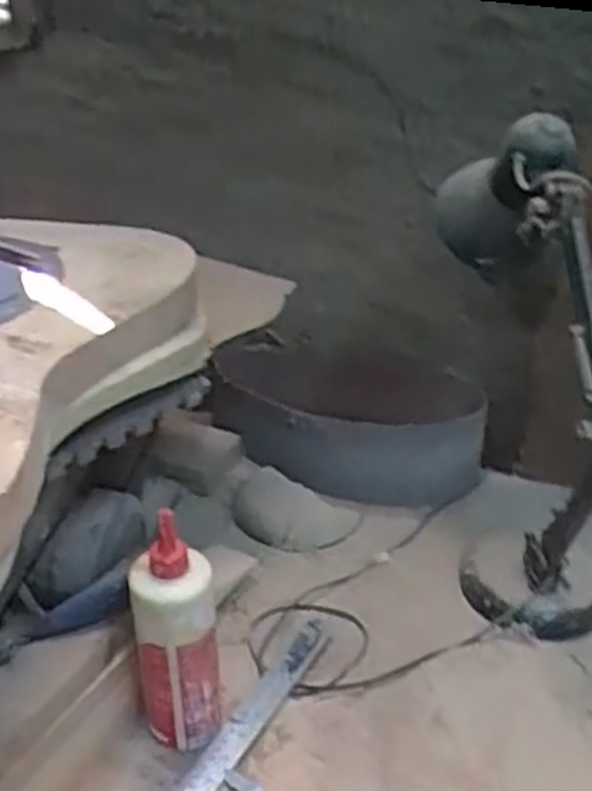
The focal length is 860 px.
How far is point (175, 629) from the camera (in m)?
0.68
